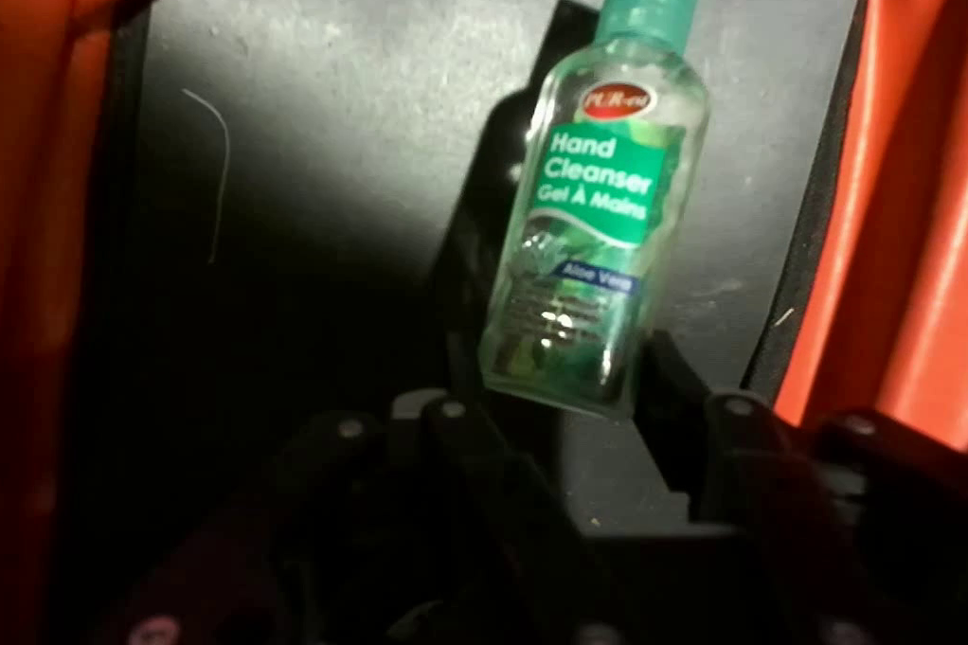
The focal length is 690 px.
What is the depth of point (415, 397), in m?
0.14
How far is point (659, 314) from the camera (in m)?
0.23
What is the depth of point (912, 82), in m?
0.22
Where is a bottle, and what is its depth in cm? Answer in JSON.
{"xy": [584, 219], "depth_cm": 14.8}
